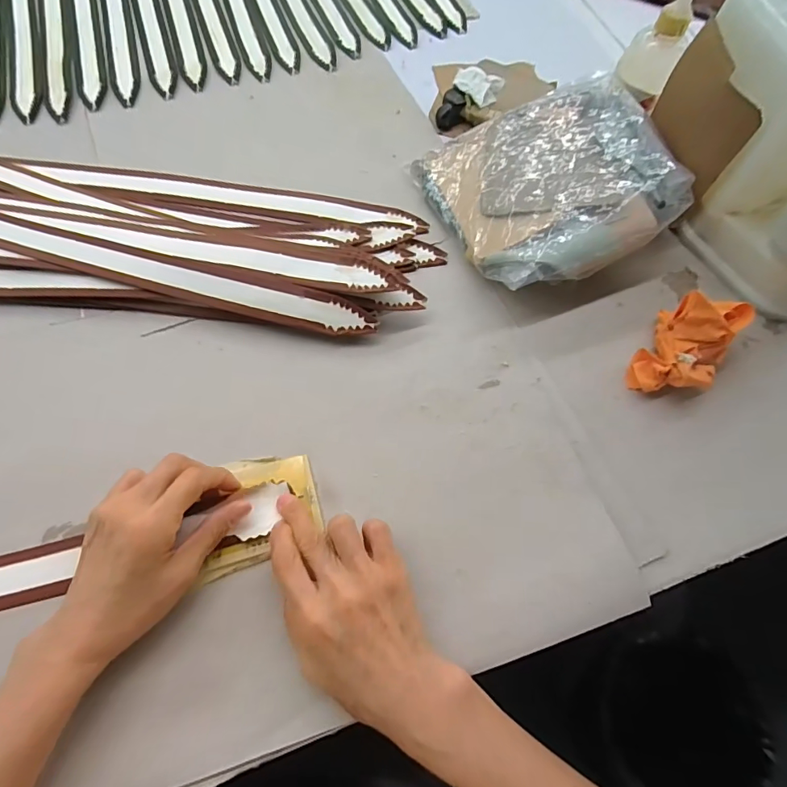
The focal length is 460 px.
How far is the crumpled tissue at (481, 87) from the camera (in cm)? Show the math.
Opposite edges: (453, 79), (496, 100)
Real size ~ 5.6 cm
Apparent size = sqrt((496 - 453)**2 + (100 - 79)**2) = 48 px
Depth = focal length * real size / apparent size = 460 * 5.6 / 48 = 53.7 cm
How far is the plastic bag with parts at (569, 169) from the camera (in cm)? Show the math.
Opposite edges: (460, 241), (654, 127)
Real size ~ 22.5 cm
Apparent size = sqrt((654 - 460)**2 + (241 - 127)**2) = 225 px
Depth = focal length * real size / apparent size = 460 * 22.5 / 225 = 46.0 cm
